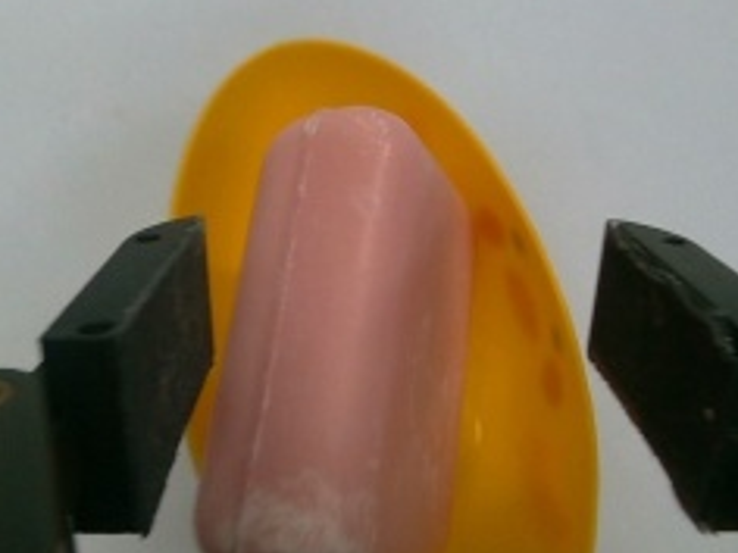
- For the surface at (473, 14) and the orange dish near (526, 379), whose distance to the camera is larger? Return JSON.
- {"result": "surface at (473, 14)"}
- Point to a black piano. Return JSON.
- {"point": null}
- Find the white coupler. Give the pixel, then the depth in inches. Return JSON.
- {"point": null, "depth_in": null}
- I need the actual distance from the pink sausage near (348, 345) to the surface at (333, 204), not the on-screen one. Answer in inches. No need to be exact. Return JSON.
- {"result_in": 1}
